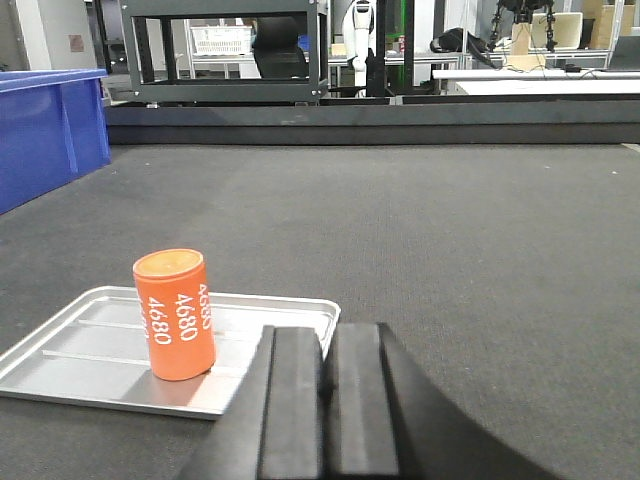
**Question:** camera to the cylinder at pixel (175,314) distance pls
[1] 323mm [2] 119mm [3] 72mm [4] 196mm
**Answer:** 1

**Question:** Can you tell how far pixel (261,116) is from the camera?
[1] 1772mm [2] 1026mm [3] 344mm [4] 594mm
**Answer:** 2

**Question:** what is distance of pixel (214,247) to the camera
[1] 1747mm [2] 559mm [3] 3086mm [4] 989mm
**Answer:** 2

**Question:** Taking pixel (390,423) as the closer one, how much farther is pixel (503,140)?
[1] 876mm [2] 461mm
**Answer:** 1

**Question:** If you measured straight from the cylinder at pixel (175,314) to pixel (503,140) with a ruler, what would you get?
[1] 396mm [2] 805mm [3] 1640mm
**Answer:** 2

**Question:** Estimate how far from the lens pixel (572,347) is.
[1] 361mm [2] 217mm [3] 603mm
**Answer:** 1

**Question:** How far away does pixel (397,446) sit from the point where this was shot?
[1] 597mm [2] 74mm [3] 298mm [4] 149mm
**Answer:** 2

